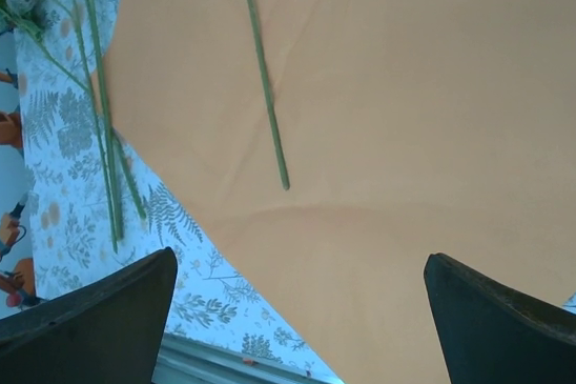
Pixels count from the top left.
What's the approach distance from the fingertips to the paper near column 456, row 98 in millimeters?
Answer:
157mm.
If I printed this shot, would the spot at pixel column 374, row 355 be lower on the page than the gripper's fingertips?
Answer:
Yes.
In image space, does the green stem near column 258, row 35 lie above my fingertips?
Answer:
Yes.
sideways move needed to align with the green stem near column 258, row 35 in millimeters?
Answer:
Left 42mm.
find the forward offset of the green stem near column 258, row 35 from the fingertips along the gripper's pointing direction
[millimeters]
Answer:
284mm.
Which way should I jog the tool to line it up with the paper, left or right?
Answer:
Right.
